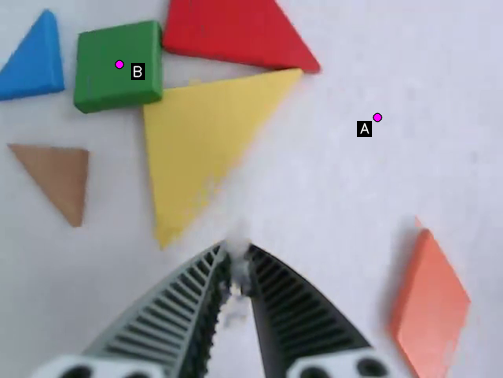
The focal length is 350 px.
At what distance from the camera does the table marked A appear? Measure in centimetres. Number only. 14.8
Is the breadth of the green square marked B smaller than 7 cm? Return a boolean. True
